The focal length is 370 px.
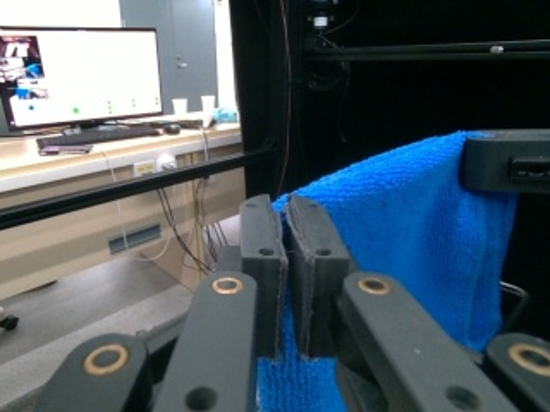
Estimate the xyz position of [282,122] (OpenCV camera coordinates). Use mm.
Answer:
(24, -291, 1307)

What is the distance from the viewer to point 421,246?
0.611 feet

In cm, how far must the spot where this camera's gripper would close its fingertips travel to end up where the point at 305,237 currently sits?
2.7

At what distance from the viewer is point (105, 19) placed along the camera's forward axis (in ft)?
10.666

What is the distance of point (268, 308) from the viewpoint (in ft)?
0.263

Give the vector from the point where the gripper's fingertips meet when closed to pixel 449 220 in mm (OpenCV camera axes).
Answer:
(84, 1, 76)

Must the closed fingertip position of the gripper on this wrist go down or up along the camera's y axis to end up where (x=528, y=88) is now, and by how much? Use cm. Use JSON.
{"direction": "up", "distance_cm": 29.0}

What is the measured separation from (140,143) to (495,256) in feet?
4.326

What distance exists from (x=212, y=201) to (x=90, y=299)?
28.46 inches

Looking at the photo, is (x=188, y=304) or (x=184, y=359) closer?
(x=184, y=359)

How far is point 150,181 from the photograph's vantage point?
1.005 meters

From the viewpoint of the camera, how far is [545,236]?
1055mm

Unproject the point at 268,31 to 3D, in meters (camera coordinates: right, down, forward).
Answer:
(-0.022, -0.576, 1.226)

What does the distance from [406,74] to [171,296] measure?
129.2 centimetres

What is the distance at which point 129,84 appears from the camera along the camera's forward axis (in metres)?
1.506

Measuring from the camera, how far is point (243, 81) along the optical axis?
1236 mm

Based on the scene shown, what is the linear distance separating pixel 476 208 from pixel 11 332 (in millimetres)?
1763

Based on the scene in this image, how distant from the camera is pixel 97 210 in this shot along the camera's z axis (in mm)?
1239

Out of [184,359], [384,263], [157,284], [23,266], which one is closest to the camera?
[184,359]

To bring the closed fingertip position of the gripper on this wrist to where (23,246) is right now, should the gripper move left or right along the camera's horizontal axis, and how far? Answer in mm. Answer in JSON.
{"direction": "left", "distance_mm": 800}

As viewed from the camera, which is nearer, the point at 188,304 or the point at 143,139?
the point at 143,139

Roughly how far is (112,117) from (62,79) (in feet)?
0.764

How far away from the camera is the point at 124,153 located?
124.6 cm

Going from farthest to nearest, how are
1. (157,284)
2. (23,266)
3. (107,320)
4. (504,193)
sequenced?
(157,284)
(107,320)
(23,266)
(504,193)

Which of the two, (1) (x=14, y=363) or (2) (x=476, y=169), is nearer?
(2) (x=476, y=169)

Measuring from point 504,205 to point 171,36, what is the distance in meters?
4.641

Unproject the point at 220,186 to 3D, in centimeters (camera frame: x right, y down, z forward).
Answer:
(-23.7, -8.6, 160.0)
